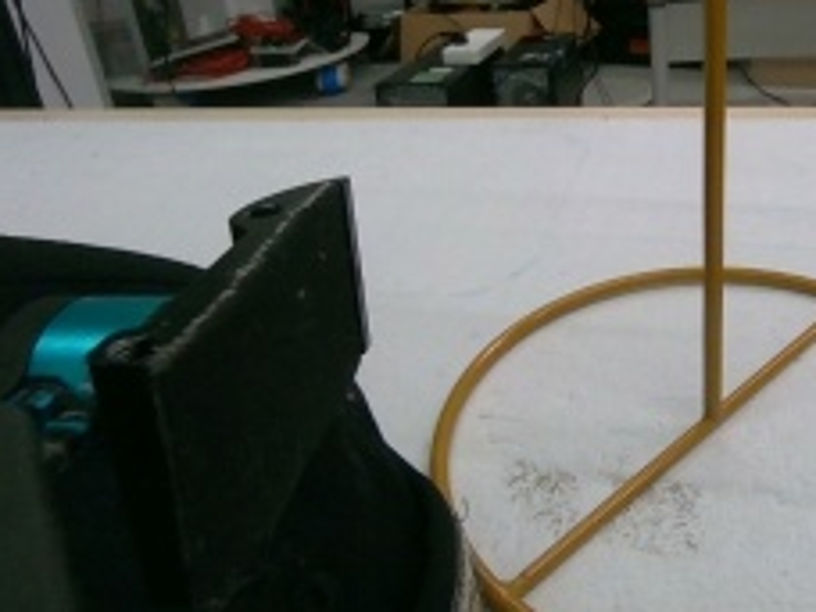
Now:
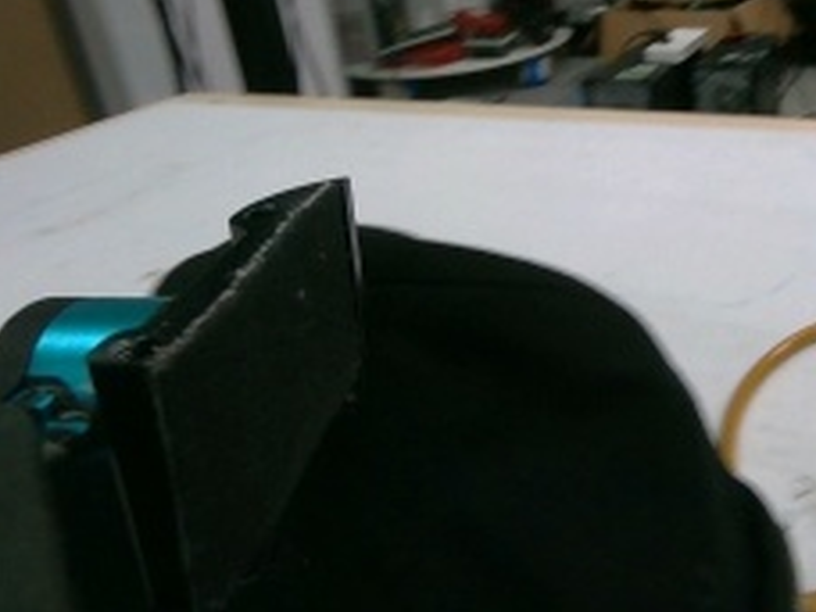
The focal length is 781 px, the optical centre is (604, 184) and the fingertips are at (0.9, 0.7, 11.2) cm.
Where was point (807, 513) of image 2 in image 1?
[519, 498]
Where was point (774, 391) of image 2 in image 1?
[500, 377]
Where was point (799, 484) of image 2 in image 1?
[515, 470]
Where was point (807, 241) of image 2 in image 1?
[553, 224]
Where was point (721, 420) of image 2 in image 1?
[439, 414]
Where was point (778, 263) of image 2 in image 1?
[521, 247]
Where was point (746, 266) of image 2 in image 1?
[488, 253]
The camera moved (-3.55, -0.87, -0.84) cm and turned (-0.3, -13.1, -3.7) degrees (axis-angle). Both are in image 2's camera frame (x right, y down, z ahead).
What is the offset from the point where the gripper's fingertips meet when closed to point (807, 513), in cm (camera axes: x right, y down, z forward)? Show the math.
Match in image 1: (519, 498)
Lens distortion: small
Corrected for the turn = (519, 498) rotated by (0.3, 13.1, 3.7) degrees = (678, 492)
Disparity in x = 678 - 807 = -129 px
Pixels from centre = 678 - 604 = 74 px
Depth = (focal length * move right - pixels from centre * move ahead) / disparity = (781 * (-3.55) - 74 * (-0.84)) / (-129) = (-2772.55 - (-62.16)) / (-129) = -2710.39 / (-129) = 21.0 cm
Right of the camera = (x - centre x) * depth / focal length = (807 - 604) * 21.0 / 781 = 5.5 cm
Down from the camera = (y - centre y) * depth / focal length = (513 - 184) * 21.0 / 781 = 8.8 cm
From the fingertips = (right, down, depth) - fingertips = (5.5, 8.8, 21.0) - (0.9, 0.7, 11.2) = (4.6, 8.1, 9.8) cm
Is that point where the fingertips would close? no
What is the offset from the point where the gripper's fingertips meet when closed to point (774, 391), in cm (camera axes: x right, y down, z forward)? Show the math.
Match in image 1: (500, 377)
Lens distortion: small
Corrected for the turn = (500, 377) rotated by (0.3, 13.1, 3.7) degrees = (667, 370)
Disparity in x = 667 - 774 = -107 px
Pixels from centre = 667 - 604 = 63 px
Depth = (focal length * move right - pixels from centre * move ahead) / disparity = (781 * (-3.55) - 63 * (-0.84)) / (-107) = (-2772.55 - (-52.92)) / (-107) = -2719.63 / (-107) = 25.4 cm
Right of the camera = (x - centre x) * depth / focal length = (774 - 604) * 25.4 / 781 = 5.5 cm
Down from the camera = (y - centre y) * depth / focal length = (391 - 184) * 25.4 / 781 = 6.7 cm
From the fingertips = (right, down, depth) - fingertips = (5.5, 6.7, 25.4) - (0.9, 0.7, 11.2) = (4.6, 6.0, 14.2) cm
Is that point where the fingertips would close? no
